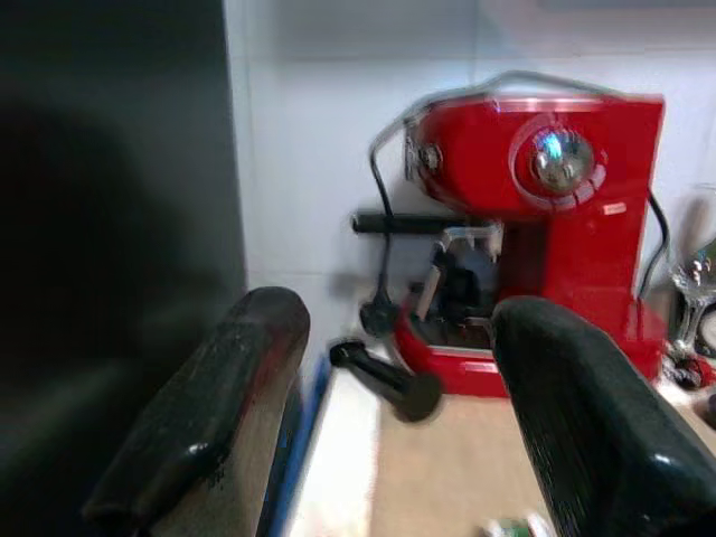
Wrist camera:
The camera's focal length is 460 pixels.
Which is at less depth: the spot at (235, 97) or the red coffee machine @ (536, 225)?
Looks like the red coffee machine @ (536, 225).
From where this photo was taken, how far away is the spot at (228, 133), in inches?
Approximately 22.5 in.
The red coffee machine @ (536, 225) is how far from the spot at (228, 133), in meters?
0.383 m or so.
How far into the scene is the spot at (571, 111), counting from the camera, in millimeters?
Its depth is about 368 mm.
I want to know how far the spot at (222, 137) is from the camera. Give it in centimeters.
The spot at (222, 137) sits about 54.9 cm away.
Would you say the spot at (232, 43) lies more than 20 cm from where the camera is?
yep
